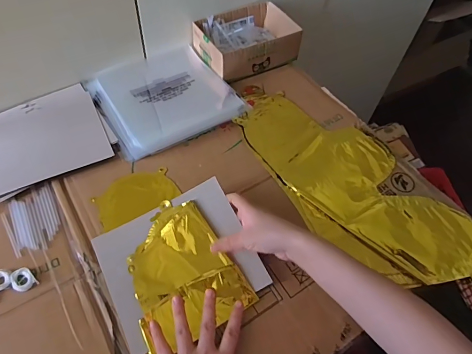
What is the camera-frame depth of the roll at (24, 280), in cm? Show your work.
Opposite edges: (11, 288), (34, 275)
Physical size parallel to the image plane ≈ 3.3 cm
Size in pixels = √((34 − 11)² + (288 − 275)²) = 26 px
Focal length ≈ 360 px
Distance from the camera = focal length × physical size / size in pixels = 360 × 3.3 / 26 = 45.7 cm
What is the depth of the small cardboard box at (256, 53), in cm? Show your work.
Opposite edges: (199, 57), (300, 26)
Physical size parallel to the image plane ≈ 21.3 cm
Size in pixels = √((300 − 199)² + (57 − 26)²) = 106 px
Distance from the camera = focal length × physical size / size in pixels = 360 × 21.3 / 106 = 72.3 cm
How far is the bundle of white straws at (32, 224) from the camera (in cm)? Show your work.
Opposite edges: (26, 195), (45, 250)
Physical size parallel to the image plane ≈ 8.3 cm
Size in pixels = √((45 − 26)² + (250 − 195)²) = 58 px
Distance from the camera = focal length × physical size / size in pixels = 360 × 8.3 / 58 = 51.5 cm
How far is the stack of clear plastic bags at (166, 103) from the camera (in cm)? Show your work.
Opposite edges: (121, 150), (242, 99)
Physical size parallel to the image plane ≈ 24.2 cm
Size in pixels = √((242 − 121)² + (150 − 99)²) = 131 px
Distance from the camera = focal length × physical size / size in pixels = 360 × 24.2 / 131 = 66.5 cm
